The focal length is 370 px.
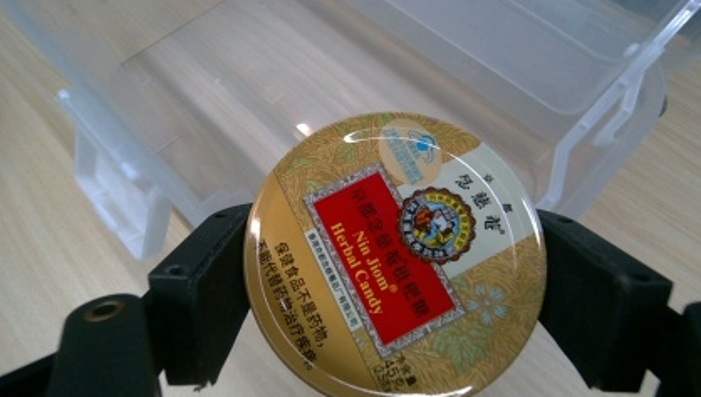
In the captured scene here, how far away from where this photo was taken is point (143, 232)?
0.165 m

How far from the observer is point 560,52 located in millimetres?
296

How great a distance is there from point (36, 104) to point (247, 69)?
0.541ft

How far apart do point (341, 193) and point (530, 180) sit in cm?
21.4

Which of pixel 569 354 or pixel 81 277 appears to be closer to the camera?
pixel 569 354

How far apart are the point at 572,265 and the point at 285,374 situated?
174 mm

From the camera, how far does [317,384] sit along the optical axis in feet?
0.218

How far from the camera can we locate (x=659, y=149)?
261 mm

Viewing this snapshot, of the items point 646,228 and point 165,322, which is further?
point 646,228

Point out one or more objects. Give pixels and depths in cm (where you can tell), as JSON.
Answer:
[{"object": "clear box", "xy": [347, 74]}, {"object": "round gold candy tin", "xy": [396, 257], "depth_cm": 7.2}]

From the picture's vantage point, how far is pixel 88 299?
0.722 ft

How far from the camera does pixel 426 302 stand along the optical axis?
0.229ft

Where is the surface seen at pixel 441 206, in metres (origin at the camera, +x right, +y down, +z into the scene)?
(0.019, 0.002, 0.075)

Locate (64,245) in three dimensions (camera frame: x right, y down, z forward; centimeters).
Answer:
(-18.5, 3.0, 23.4)

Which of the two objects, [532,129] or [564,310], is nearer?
[564,310]

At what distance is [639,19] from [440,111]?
0.672 ft

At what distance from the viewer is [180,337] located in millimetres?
64

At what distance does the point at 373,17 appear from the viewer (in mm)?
314
